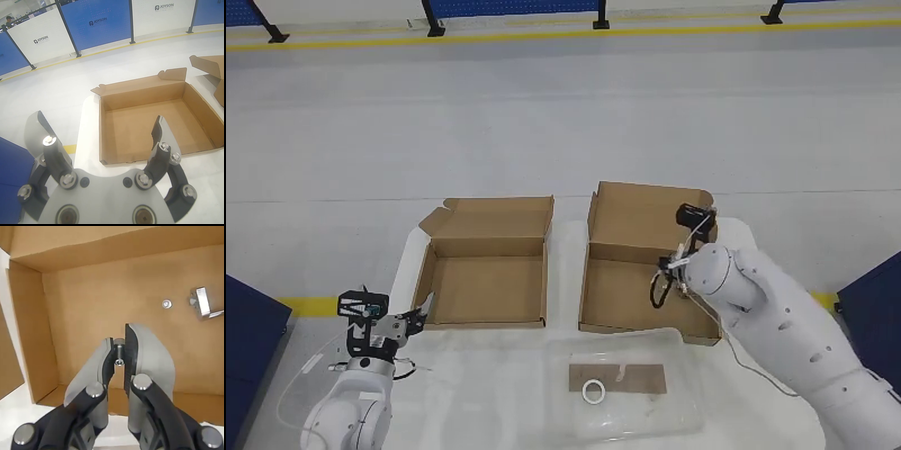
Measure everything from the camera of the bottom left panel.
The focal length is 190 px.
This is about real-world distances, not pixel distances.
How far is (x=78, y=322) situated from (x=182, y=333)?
16.0 cm

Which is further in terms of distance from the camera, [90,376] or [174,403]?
[174,403]

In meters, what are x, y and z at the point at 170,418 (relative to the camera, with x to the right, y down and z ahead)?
(0.024, 0.032, 0.073)

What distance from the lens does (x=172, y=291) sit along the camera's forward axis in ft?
0.839

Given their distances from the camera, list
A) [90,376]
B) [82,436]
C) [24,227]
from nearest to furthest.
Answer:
1. [82,436]
2. [90,376]
3. [24,227]

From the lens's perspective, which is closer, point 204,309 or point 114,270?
point 204,309

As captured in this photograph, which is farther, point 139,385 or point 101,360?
point 101,360

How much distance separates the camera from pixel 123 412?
0.253 m

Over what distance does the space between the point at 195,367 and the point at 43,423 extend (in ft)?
0.782

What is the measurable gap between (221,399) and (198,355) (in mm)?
66

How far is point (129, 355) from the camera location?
0.118m

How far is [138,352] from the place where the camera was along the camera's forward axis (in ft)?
0.346

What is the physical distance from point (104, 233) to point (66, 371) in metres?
0.229

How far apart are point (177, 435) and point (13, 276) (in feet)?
0.914

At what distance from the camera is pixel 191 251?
0.239m

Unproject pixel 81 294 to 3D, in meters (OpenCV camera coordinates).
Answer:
(-0.043, -0.069, 0.301)

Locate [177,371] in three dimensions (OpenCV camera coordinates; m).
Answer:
(0.099, 0.049, 0.275)

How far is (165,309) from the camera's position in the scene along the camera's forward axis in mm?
263

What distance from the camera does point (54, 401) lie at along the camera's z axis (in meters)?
0.302

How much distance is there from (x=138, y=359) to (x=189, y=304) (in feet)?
0.597

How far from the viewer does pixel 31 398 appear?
293mm

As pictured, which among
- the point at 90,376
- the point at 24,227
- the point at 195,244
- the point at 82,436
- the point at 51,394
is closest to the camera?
the point at 82,436

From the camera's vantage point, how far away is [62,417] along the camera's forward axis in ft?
0.251
